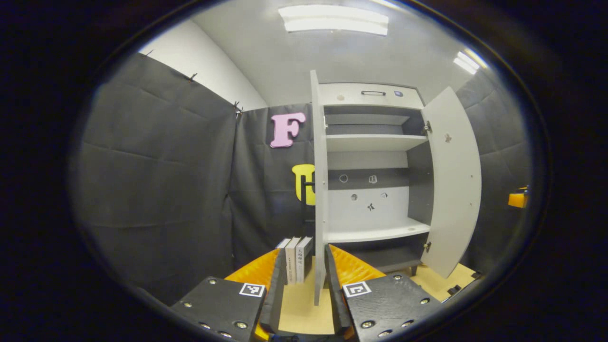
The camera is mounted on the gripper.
What's the camera's distance to the surface at column 279, row 215? Use centimeters.
111.6cm from the camera.
What's the camera's distance to the surface at column 304, row 117? Use centimeters.
122.7cm from the camera.
What's the camera's distance to the surface at column 280, row 213? Use centimeters.
111.7cm from the camera.
What's the camera's distance to the surface at column 270, row 63? Use centimeters.
182.2cm from the camera.
